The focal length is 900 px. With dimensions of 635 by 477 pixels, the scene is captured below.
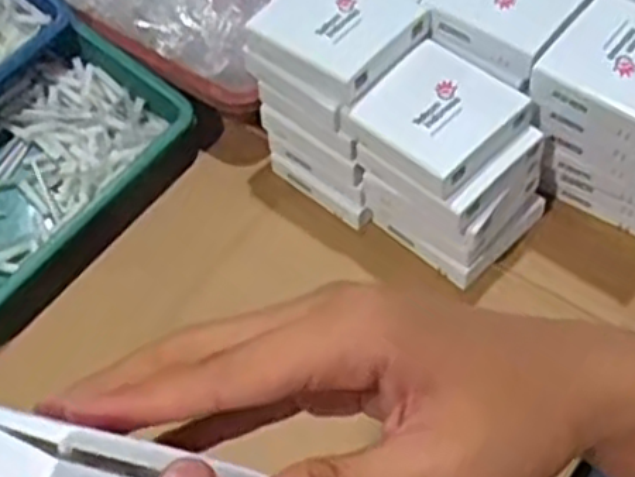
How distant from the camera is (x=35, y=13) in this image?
667 mm

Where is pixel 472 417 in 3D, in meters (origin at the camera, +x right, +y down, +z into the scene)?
(0.046, 0.053, 0.265)

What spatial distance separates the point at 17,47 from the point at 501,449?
0.516 metres

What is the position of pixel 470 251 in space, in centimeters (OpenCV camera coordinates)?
(9.7, 0.9, 57.1)

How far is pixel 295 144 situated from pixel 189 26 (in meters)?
0.149

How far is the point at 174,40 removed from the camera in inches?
27.44

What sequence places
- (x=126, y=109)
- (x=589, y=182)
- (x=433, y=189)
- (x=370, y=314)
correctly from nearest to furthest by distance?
(x=370, y=314)
(x=433, y=189)
(x=589, y=182)
(x=126, y=109)

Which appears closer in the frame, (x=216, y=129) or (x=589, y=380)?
(x=589, y=380)

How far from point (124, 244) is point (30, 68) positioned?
0.510 feet

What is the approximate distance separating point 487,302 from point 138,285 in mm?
242

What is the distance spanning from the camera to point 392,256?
62.6 centimetres

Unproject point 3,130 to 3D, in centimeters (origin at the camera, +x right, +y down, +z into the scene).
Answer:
(-22.7, -7.8, 66.0)

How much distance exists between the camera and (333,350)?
267 millimetres

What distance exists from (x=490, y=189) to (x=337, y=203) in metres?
0.124

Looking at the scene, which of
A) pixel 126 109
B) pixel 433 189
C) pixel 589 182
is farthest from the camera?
pixel 126 109

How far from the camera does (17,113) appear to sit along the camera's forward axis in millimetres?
666

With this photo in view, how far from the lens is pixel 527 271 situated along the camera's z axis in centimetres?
60.6

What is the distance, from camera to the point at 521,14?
0.570 m

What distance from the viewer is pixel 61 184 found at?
0.645 metres

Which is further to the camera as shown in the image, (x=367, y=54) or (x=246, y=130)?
(x=246, y=130)

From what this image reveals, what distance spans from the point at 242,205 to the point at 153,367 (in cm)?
36.3

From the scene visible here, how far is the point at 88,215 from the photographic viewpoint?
2.096 ft

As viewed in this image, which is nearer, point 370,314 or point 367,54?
point 370,314
